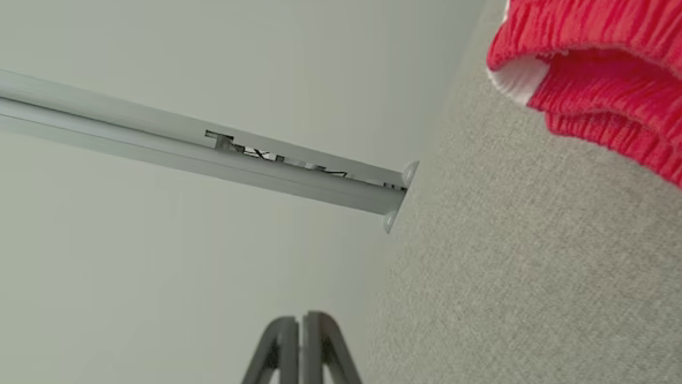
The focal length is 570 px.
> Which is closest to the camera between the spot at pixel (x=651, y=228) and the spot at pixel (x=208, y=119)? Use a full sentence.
Of the spot at pixel (x=651, y=228) and the spot at pixel (x=208, y=119), nearest the camera position is the spot at pixel (x=651, y=228).
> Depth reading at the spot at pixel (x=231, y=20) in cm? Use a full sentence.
From where the picture was taken, the spot at pixel (x=231, y=20) is about 63.5 centimetres away.
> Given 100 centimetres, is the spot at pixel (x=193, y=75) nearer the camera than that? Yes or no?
Yes
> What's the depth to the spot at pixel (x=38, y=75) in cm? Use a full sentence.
Looking through the camera, the spot at pixel (x=38, y=75) is about 63.0 centimetres away.
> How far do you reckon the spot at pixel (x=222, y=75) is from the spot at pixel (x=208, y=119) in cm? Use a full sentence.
The Euclidean distance from the spot at pixel (x=222, y=75) to the spot at pixel (x=208, y=119) measures 5.5 centimetres.
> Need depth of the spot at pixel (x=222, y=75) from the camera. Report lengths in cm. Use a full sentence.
The distance between the lens and the spot at pixel (x=222, y=75) is 65.8 centimetres.
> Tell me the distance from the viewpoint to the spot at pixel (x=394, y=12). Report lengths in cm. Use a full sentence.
The distance from the camera to the spot at pixel (x=394, y=12) is 65.5 centimetres.
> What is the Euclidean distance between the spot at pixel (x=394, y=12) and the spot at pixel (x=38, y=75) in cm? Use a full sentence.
The spot at pixel (x=38, y=75) lies at a distance from the spot at pixel (x=394, y=12) of about 41.0 centimetres.
